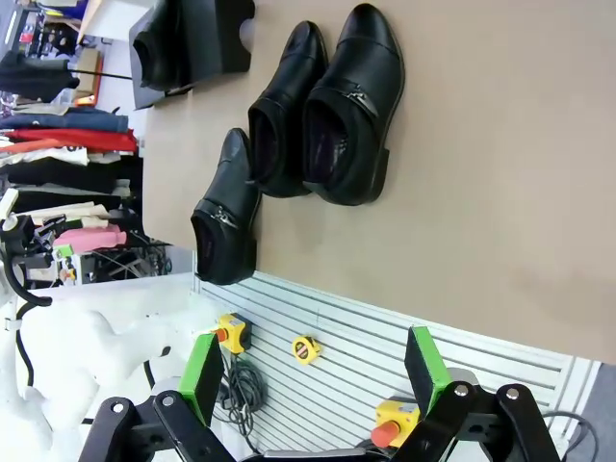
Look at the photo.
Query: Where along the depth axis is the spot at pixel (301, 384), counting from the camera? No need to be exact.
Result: 76 cm
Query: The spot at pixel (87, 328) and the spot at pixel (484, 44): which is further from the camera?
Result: The spot at pixel (87, 328)
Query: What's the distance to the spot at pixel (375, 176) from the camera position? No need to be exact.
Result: 40 cm
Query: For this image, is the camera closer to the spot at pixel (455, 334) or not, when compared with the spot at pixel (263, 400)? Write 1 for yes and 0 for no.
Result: 1
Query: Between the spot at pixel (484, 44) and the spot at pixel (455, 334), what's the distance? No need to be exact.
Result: 42 cm
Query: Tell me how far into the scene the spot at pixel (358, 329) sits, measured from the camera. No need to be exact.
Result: 64 cm
